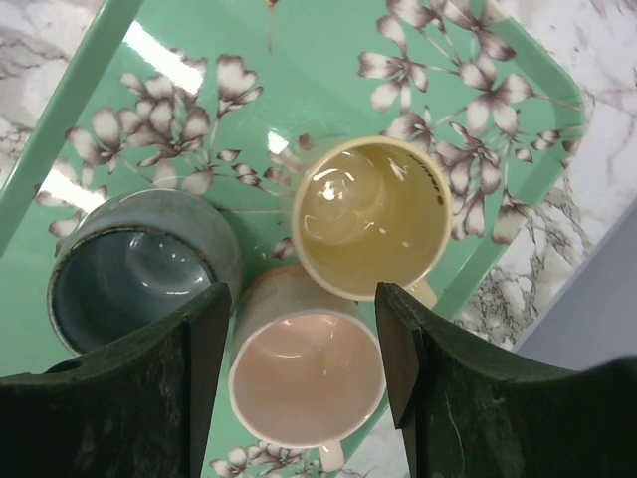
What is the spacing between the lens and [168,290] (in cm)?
27.2

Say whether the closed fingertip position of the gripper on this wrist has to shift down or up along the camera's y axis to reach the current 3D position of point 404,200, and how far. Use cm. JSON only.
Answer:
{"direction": "up", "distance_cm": 4.3}

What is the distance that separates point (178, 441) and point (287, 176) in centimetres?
19.3

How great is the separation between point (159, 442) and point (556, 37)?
34.6 cm

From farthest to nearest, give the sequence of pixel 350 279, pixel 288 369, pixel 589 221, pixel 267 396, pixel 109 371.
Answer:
1. pixel 589 221
2. pixel 288 369
3. pixel 267 396
4. pixel 350 279
5. pixel 109 371

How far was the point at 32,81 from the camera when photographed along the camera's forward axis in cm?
23.3

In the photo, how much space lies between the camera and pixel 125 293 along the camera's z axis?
0.25 m

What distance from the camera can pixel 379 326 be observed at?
0.466 ft

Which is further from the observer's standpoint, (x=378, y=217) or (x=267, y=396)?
(x=378, y=217)

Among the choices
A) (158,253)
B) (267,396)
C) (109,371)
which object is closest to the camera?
(109,371)

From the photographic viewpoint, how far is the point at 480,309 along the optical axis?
33.2cm

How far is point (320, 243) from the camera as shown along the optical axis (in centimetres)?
27.5

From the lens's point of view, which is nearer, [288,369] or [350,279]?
[350,279]

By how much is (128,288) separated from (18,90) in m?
0.14

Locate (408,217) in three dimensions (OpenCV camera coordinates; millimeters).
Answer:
(52, -14, 233)

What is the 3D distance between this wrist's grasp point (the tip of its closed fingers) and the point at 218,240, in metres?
0.08

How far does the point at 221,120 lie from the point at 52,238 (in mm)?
135

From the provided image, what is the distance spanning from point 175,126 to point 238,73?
53 millimetres

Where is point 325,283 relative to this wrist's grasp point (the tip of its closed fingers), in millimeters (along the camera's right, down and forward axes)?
(9, 2, 42)

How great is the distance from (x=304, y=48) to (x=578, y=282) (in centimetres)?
30.4

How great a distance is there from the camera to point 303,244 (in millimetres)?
190

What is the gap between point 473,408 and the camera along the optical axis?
0.198 feet

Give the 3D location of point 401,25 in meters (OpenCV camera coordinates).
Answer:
(0.054, -0.143, 0.258)

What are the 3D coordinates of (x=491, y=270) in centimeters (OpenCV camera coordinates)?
(13.3, 2.3, 30.4)

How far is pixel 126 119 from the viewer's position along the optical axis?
24.4 cm

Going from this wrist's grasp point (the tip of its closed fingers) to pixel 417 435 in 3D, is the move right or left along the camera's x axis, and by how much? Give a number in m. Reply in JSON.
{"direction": "right", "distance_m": 0.030}

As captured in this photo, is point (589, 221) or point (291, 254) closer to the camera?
point (291, 254)
